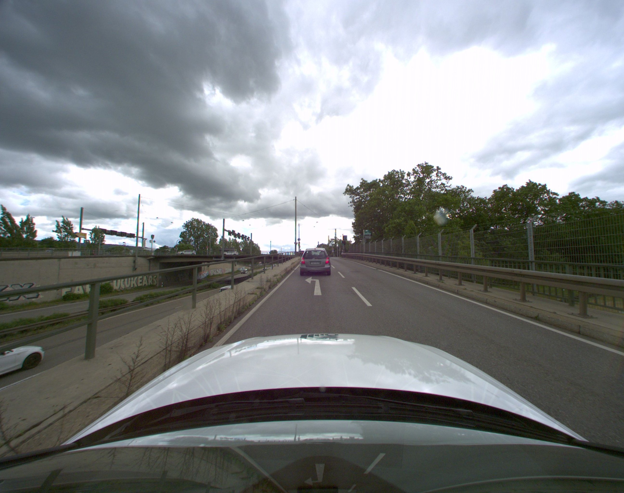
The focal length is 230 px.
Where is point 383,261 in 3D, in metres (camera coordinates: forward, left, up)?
(20.32, -5.84, -1.43)

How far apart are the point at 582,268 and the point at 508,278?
139 cm

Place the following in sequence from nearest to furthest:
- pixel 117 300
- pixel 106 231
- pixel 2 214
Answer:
pixel 117 300, pixel 2 214, pixel 106 231

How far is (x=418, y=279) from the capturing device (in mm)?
10837

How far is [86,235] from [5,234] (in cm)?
1018

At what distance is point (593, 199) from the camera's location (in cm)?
4799

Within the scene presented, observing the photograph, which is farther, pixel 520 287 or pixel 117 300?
pixel 117 300

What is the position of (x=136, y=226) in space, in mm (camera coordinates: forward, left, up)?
(44543, 34405, 3416)

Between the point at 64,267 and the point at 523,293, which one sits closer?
the point at 523,293

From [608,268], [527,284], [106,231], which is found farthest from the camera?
[106,231]

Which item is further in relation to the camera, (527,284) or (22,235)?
(22,235)

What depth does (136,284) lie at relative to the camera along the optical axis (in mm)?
44817

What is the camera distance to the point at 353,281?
1053 cm

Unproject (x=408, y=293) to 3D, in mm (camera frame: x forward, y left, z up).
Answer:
(7732, -3067, -1586)

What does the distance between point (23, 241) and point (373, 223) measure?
2122 inches

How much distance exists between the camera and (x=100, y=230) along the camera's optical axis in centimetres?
4998

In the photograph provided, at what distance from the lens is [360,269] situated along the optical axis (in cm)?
1620

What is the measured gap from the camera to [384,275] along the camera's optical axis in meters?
12.6

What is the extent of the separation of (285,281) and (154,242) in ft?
164

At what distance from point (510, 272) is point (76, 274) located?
4830 centimetres

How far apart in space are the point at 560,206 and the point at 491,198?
10.6 m

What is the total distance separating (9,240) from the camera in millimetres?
40132

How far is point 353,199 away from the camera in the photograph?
125ft
